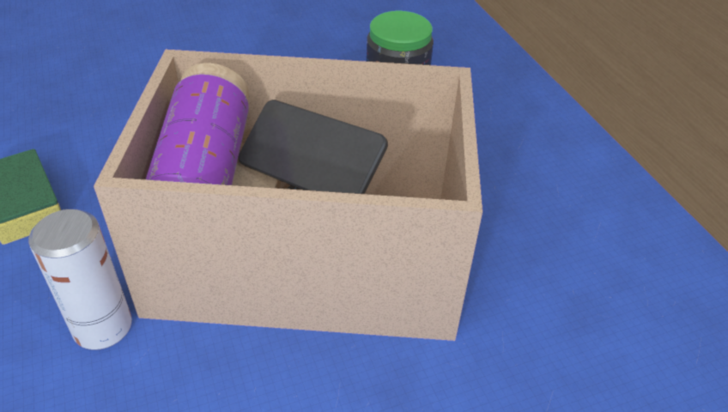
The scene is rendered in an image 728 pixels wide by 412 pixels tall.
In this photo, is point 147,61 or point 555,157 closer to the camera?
point 555,157

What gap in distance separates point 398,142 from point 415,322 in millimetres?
199

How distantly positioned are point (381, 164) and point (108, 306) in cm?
31.4

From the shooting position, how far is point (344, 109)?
0.687 metres

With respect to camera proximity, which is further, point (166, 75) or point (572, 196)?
point (572, 196)

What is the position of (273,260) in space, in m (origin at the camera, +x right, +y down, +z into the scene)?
(-0.076, 0.046, 0.568)

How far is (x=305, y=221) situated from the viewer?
0.532 metres

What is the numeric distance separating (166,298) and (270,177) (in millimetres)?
146

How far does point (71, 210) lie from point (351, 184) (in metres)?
0.231

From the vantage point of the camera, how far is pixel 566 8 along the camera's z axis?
3028 millimetres

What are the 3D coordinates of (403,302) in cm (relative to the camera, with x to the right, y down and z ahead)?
(3.5, 8.6, 59.6)

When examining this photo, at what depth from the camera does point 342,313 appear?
2.013 ft

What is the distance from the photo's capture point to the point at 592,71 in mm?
2659

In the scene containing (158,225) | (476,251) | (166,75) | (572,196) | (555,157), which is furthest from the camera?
(555,157)

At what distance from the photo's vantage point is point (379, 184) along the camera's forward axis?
2.478ft

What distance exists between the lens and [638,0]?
3.100 m

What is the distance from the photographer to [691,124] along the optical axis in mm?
2426
